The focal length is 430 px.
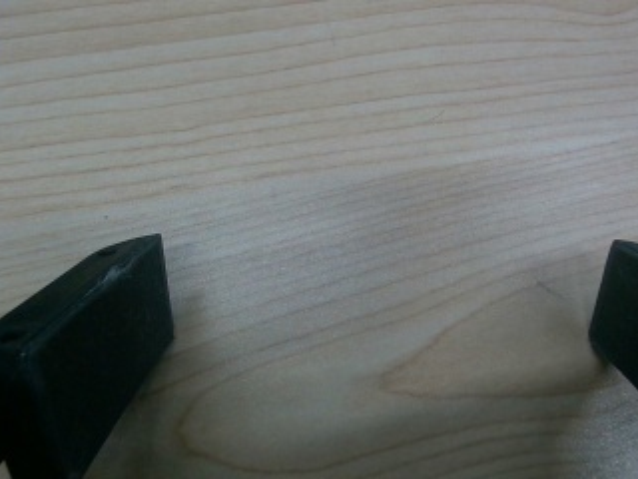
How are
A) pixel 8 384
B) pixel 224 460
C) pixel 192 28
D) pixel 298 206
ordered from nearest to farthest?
pixel 8 384 → pixel 224 460 → pixel 298 206 → pixel 192 28

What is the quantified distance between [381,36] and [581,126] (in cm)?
6.6

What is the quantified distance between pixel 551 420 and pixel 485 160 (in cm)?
6.6

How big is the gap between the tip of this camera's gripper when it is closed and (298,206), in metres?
0.03

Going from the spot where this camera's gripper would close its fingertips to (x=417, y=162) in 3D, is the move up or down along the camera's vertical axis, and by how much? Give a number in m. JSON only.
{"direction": "up", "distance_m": 0.027}

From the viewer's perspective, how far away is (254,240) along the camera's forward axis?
109 millimetres

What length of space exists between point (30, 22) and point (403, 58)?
121mm

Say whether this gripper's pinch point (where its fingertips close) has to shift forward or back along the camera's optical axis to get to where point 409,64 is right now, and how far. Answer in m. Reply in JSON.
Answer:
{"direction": "forward", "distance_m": 0.019}

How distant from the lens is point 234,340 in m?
0.10

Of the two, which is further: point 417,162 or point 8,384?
point 417,162

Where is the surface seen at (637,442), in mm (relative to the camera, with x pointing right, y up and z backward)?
(66, -42, -86)

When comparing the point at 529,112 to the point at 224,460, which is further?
the point at 529,112

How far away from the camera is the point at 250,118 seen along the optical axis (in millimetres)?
124

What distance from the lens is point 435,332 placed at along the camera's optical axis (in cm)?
9.8

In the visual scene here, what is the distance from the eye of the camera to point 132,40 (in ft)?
0.45

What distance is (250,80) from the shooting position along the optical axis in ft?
0.43

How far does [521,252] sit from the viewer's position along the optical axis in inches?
4.12

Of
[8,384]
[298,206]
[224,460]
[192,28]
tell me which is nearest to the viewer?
[8,384]

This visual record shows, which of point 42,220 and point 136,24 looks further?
point 136,24

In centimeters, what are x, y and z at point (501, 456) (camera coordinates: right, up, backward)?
(3.8, -4.5, -8.7)

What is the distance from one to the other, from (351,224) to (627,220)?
0.07m

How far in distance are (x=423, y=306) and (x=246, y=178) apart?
5.7cm

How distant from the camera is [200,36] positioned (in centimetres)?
13.9

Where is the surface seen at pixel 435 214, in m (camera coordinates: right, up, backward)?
(0.030, 0.006, -0.110)

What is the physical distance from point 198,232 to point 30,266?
4.1 centimetres

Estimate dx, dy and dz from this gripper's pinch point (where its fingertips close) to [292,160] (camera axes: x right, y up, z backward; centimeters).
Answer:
(-2.3, 2.8, -0.6)

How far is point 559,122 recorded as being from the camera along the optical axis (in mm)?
120
